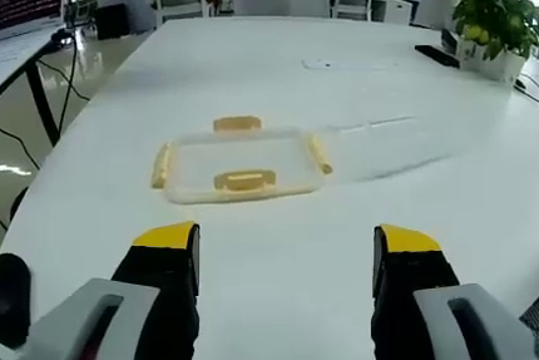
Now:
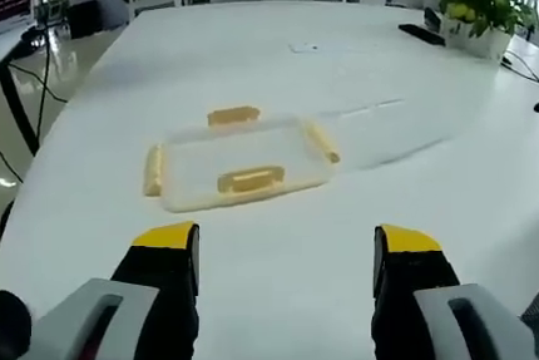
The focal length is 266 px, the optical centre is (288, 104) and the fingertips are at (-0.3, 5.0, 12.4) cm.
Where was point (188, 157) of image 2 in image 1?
[193, 157]
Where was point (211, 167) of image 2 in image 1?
[212, 168]
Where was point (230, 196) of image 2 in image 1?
[225, 193]
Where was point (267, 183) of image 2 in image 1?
[259, 185]
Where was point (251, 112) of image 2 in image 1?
[254, 121]
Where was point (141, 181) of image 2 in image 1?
[149, 173]
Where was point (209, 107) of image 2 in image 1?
[218, 114]
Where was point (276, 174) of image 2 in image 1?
[267, 178]
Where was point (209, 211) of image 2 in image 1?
[209, 205]
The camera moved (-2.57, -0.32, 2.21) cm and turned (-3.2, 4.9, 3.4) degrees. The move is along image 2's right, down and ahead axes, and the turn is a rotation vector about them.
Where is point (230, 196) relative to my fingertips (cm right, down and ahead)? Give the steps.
Match in image 1: (225, 193)
Lens distortion: small
Without the rotation = (225, 193) rotated by (3.2, -4.9, -3.4) degrees = (207, 183)
Shift in x = 207 - 230 = -23 px
Pixels from centre = 207 - 288 = -81 px
Depth = (focal length * move right - pixels from centre * move ahead) / shift = (266 * (-2.57) - (-81) * 2.21) / (-23) = (-683.62 - (-179.01)) / (-23) = -504.61 / (-23) = 21.9 cm
Right of the camera: about -5.1 cm
Down from the camera: about 8.1 cm
From the fingertips = (right, down, depth) - fingertips = (-5.1, 8.1, 21.9) - (-0.3, 5.0, 12.4) = (-4.8, 3.1, 9.5) cm
If I closed now, would that point be between the fingertips? no
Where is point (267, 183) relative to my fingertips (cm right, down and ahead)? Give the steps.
Match in image 1: (259, 185)
Lens distortion: small
Without the rotation = (259, 185) rotated by (3.2, -4.9, -3.4) degrees = (241, 172)
Shift in x = 241 - 267 = -26 px
Pixels from centre = 241 - 288 = -47 px
Depth = (focal length * move right - pixels from centre * move ahead) / shift = (266 * (-2.57) - (-47) * 2.21) / (-26) = (-683.62 - (-103.87)) / (-26) = -579.75 / (-26) = 22.3 cm
Right of the camera: about -1.8 cm
Down from the camera: about 6.9 cm
From the fingertips = (right, down, depth) - fingertips = (-1.8, 6.9, 22.3) - (-0.3, 5.0, 12.4) = (-1.5, 1.9, 9.9) cm
If I closed now, would that point be between the fingertips? no
